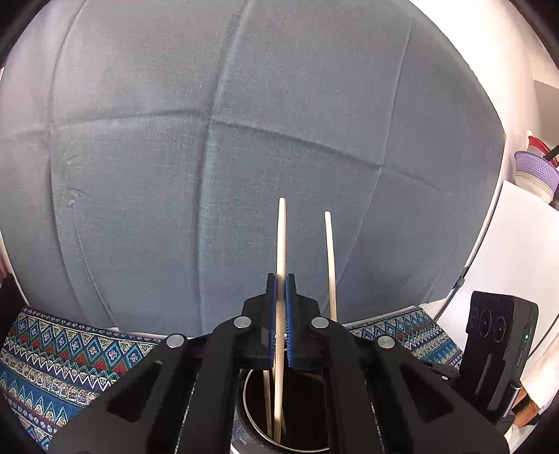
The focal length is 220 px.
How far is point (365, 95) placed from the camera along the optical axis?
0.659 feet

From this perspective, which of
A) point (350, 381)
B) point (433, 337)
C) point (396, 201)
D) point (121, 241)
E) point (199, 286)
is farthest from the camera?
point (433, 337)

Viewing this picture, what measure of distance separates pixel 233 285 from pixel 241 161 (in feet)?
0.50

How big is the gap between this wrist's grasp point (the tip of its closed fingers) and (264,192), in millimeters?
114

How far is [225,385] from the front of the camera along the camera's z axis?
1.94 inches

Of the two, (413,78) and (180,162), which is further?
(413,78)

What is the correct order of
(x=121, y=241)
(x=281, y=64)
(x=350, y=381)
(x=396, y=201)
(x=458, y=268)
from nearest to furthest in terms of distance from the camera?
(x=350, y=381) → (x=281, y=64) → (x=121, y=241) → (x=396, y=201) → (x=458, y=268)

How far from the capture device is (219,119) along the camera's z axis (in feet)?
0.57

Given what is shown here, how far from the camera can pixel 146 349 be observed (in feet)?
0.80

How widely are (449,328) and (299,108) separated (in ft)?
3.04

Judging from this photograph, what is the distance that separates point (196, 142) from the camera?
0.580 feet

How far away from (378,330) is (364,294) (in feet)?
0.43

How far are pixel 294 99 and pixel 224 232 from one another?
0.16m

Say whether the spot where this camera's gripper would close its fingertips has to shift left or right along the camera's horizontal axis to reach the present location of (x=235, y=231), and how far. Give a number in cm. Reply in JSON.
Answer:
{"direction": "left", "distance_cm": 4.6}

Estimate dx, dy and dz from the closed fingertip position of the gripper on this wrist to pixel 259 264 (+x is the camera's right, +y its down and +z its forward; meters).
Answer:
(-0.023, 0.010, 0.127)

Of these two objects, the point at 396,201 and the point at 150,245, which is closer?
the point at 150,245

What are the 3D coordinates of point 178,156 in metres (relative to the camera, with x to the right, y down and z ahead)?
(-0.093, -0.066, 0.177)

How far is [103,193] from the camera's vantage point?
0.17m

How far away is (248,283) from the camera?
0.27m

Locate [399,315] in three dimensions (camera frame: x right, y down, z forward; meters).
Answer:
(0.310, 0.226, 0.458)

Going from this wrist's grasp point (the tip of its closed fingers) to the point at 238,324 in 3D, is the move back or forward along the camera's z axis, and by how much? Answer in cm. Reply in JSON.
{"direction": "back", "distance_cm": 5.2}

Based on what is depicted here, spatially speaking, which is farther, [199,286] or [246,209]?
[199,286]

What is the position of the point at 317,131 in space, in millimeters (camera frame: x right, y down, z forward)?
(40, -100, 206)

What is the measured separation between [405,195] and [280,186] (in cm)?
19.8

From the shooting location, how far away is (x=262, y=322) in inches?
3.29

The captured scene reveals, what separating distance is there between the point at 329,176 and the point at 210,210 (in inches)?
5.26

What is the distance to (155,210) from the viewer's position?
192mm
